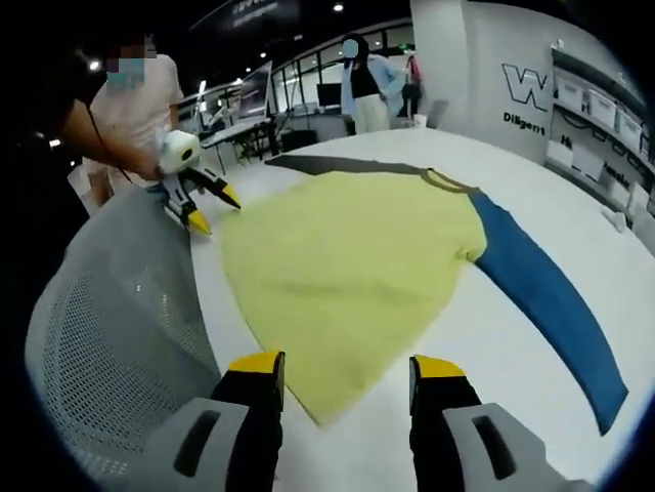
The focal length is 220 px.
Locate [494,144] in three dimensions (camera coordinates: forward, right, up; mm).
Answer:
(1777, 1798, 1297)

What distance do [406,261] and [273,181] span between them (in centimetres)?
37.2

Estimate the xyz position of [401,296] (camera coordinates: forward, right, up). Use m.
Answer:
(0.193, 0.058, -0.038)

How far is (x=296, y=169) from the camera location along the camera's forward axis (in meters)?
0.510

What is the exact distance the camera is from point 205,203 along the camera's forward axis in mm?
436

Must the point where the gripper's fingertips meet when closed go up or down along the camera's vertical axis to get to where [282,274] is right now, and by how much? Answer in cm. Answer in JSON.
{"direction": "up", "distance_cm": 3.6}

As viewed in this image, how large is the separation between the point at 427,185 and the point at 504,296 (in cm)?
26.2

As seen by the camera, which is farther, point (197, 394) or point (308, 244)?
point (308, 244)

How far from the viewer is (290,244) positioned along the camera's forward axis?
0.887ft

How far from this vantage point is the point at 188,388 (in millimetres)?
124

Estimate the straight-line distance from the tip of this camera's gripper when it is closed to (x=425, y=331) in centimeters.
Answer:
7.2

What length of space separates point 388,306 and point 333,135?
2.469 metres

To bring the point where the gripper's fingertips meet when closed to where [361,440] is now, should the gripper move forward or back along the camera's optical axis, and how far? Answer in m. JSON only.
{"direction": "back", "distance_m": 0.021}

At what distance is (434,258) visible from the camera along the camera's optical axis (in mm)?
221

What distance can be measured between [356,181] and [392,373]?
0.343 m

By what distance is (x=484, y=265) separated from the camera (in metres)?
0.209

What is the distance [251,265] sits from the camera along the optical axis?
0.815 feet

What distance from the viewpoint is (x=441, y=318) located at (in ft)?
0.569

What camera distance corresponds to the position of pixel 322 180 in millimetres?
419

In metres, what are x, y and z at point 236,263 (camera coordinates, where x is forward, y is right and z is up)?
(0.255, -0.131, -0.010)

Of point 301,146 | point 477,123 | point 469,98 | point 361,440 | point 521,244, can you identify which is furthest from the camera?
point 301,146

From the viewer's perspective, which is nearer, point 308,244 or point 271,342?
point 271,342

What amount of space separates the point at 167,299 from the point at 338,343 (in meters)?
0.196

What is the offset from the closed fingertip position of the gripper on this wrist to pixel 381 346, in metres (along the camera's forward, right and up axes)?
(0.031, 0.022, -0.016)

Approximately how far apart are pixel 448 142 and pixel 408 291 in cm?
78.2

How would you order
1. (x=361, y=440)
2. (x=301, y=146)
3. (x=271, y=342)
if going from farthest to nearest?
(x=301, y=146), (x=271, y=342), (x=361, y=440)

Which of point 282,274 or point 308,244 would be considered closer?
point 282,274
